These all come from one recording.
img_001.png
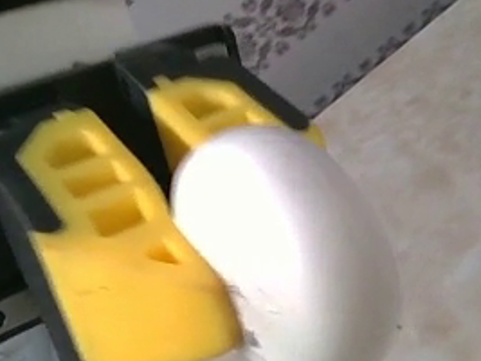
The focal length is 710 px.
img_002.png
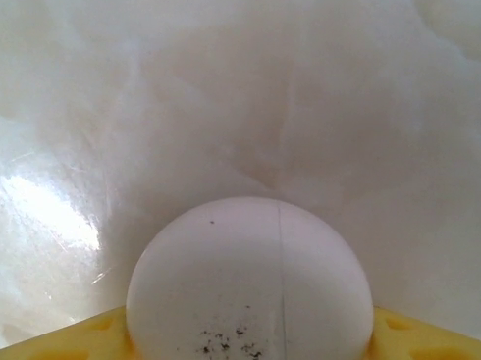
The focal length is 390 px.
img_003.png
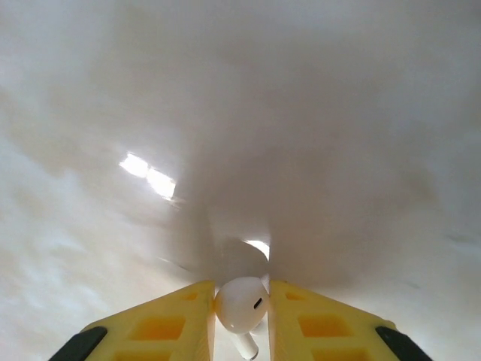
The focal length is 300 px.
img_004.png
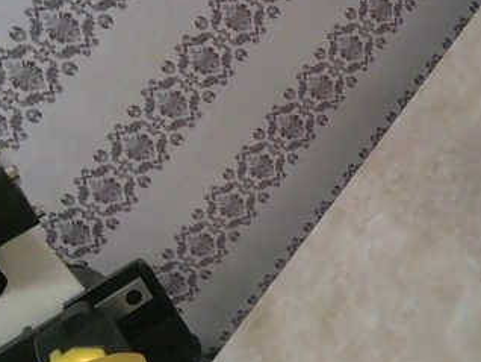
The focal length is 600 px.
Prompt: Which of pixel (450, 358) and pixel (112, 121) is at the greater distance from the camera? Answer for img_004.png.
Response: pixel (112, 121)

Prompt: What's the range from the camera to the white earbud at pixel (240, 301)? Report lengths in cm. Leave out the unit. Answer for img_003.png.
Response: 8.6

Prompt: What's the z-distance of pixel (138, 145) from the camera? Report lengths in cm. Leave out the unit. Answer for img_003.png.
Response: 8.1

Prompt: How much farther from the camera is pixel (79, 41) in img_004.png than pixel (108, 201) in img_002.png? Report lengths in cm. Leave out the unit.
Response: 53.5

